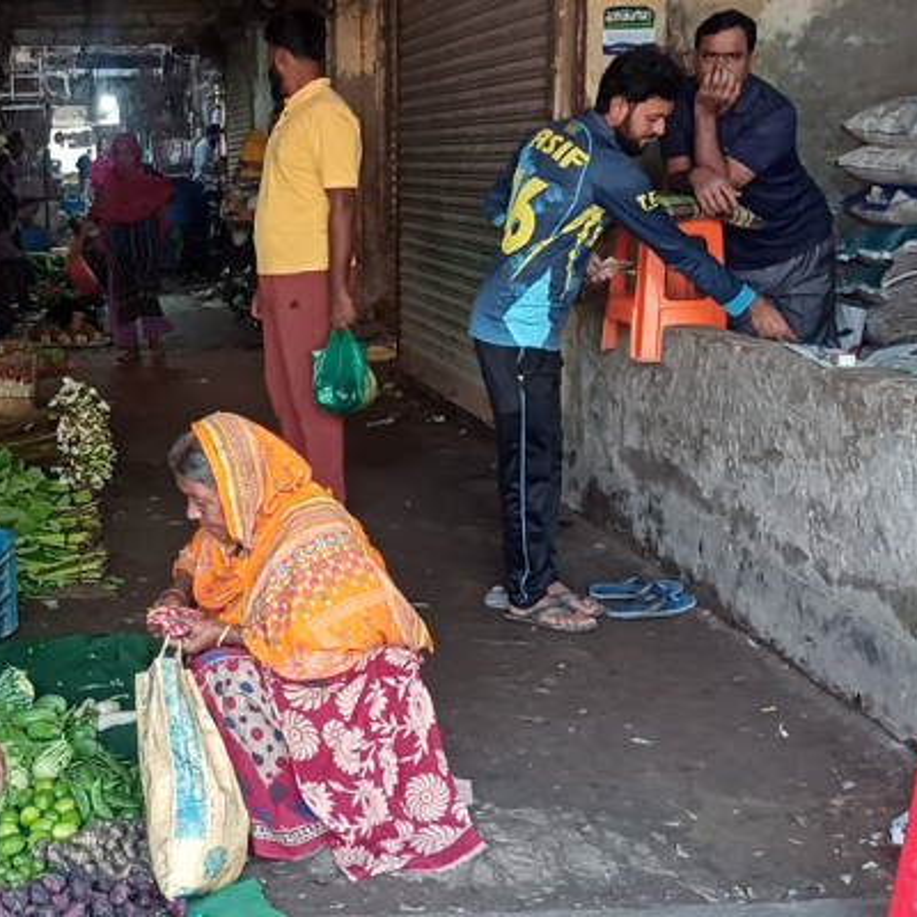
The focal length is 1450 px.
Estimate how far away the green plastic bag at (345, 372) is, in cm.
556.6
